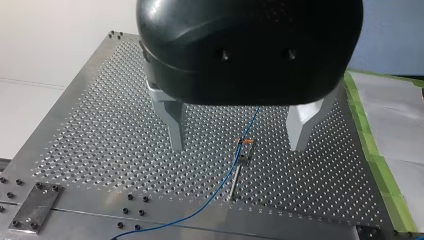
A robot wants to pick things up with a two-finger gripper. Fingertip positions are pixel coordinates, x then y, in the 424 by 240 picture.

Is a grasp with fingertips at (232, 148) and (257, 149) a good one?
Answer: Yes

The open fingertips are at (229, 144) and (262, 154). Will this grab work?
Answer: Yes

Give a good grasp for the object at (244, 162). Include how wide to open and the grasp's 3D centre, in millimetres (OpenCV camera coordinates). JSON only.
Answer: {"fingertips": [[232, 146], [258, 153]], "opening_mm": 49, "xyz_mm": [53, 36, 536]}

